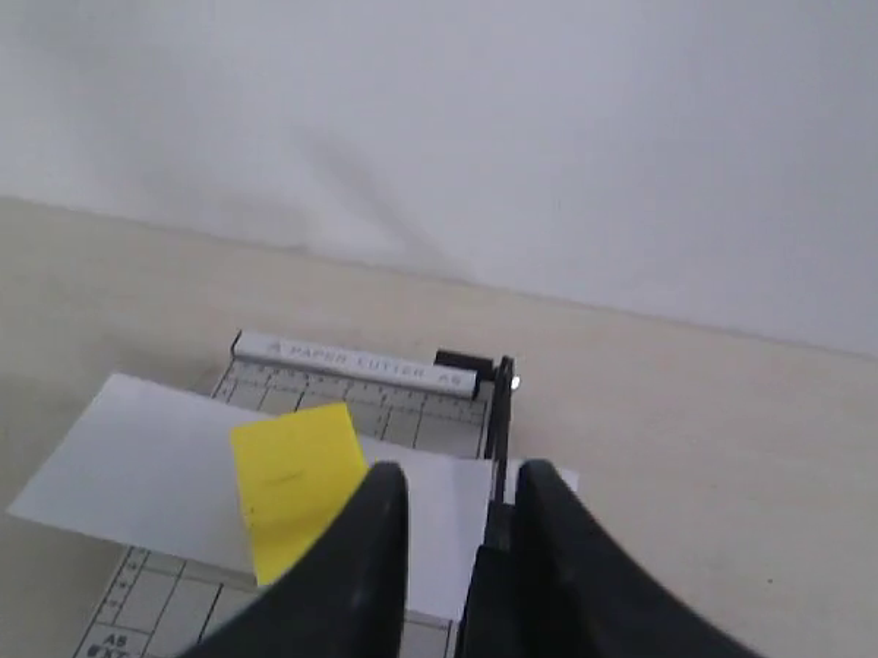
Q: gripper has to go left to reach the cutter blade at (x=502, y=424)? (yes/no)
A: no
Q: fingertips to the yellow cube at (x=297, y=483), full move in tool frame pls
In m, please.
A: 0.078 m left, then 0.122 m down, then 0.198 m forward
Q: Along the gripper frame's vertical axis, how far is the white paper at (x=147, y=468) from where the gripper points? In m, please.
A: 0.150 m down
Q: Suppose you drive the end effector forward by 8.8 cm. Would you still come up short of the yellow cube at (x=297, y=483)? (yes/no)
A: yes
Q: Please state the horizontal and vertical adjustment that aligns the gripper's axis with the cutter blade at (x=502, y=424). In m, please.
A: 0.027 m right, then 0.147 m down
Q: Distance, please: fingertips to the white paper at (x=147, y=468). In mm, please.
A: 347 mm
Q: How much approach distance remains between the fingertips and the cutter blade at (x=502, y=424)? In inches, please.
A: 11.8 in
